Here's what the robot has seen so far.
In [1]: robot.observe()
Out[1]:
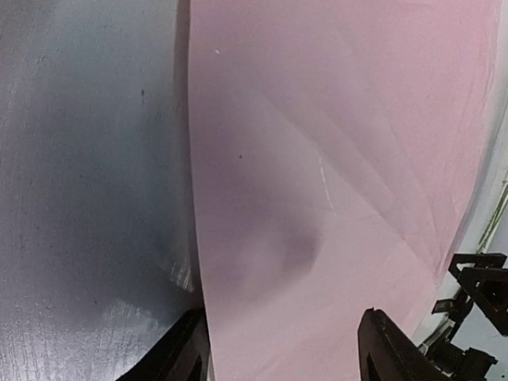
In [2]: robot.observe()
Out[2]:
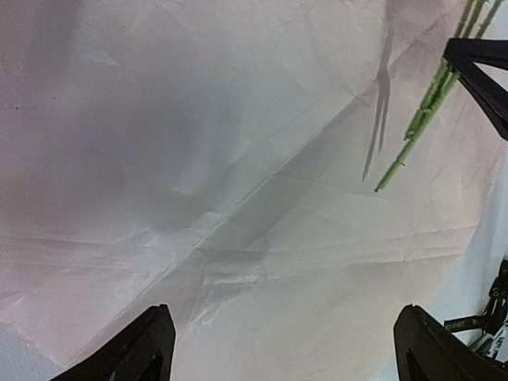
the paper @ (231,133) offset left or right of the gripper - Left by 3.1 centimetres
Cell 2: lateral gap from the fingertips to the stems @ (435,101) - Right by 10.3 centimetres
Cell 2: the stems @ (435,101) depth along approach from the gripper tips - 14.1 centimetres
